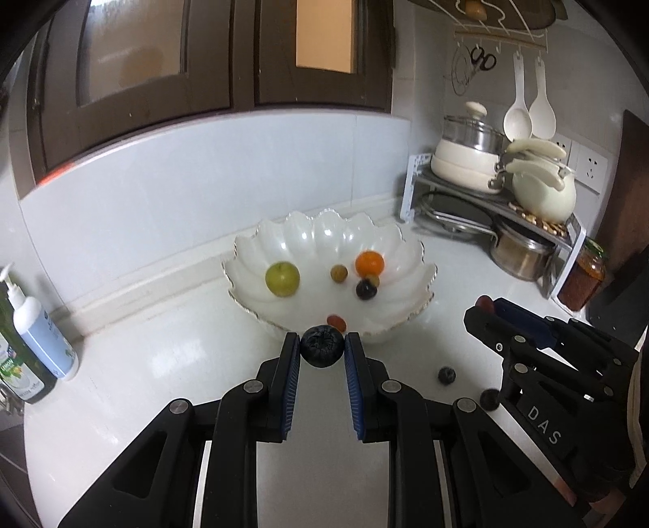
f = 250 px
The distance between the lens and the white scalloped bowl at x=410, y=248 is 0.369 metres.
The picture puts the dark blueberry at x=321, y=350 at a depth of 0.111 metres.
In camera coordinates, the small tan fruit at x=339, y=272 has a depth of 0.369 metres.
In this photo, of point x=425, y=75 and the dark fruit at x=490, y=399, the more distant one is point x=425, y=75.
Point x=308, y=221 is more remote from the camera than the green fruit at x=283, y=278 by 0.106 metres.
